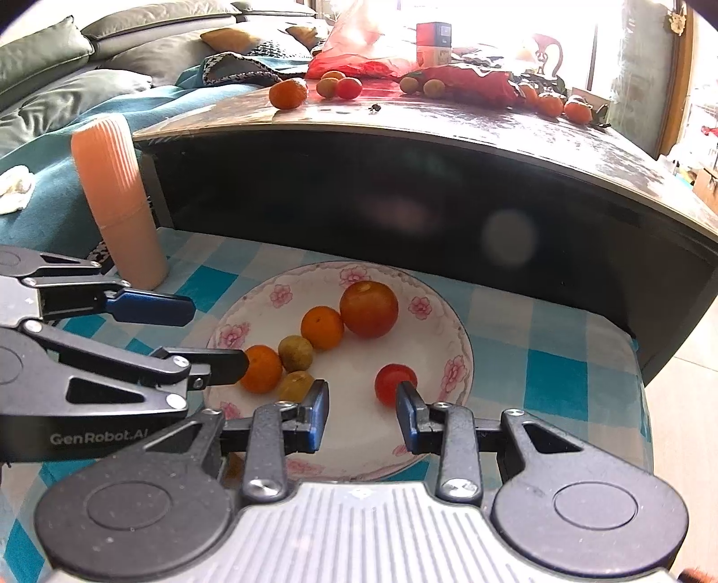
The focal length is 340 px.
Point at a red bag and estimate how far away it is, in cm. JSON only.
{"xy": [367, 43], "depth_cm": 49.9}
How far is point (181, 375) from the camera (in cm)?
10.4
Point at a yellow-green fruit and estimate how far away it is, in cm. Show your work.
Location: (295, 351)
Endpoints: (279, 355), (313, 350)
Apparent size = √((313 - 279)² + (355 - 350)²) = 34 px
Real size ≈ 2.4 cm
Distance from the camera = focal length × real size / apparent size = 340 × 2.4 / 34 = 24.0 cm
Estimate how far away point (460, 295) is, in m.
0.282
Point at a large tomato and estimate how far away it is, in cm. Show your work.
Location: (367, 304)
Endpoints: (339, 309), (398, 309)
Apparent size = 398 - 339 = 59 px
Real size ≈ 4.1 cm
Distance from the camera = focal length × real size / apparent size = 340 × 4.1 / 59 = 23.6 cm
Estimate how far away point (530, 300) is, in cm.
27.2
